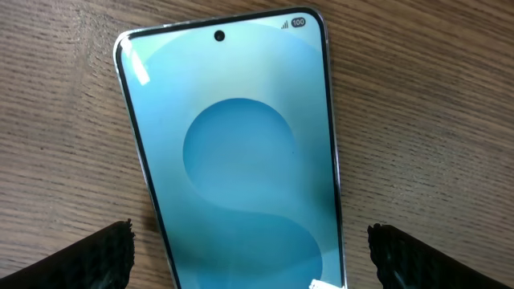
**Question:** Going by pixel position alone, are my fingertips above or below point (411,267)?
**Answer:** above

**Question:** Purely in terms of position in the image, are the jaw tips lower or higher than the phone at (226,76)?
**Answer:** lower

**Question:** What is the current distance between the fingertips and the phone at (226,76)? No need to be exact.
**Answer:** approx. 6 cm

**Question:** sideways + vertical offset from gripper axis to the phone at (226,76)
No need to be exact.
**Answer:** left: 1 cm, up: 5 cm

